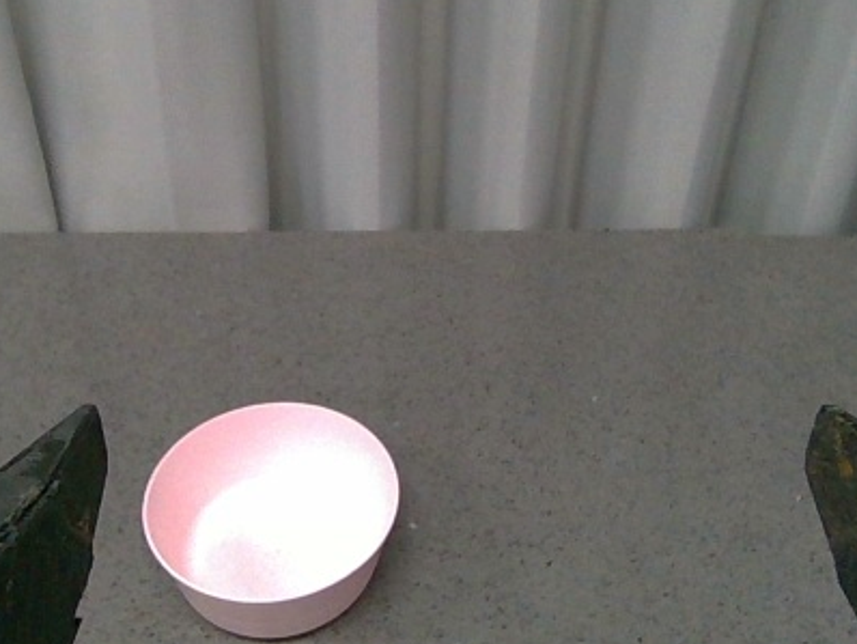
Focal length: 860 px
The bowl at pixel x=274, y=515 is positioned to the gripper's left.
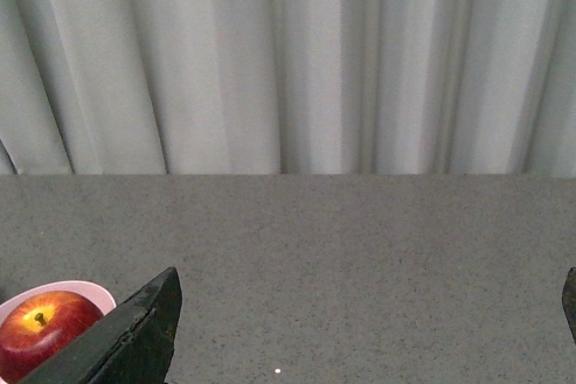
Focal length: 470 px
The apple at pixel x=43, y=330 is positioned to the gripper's left.
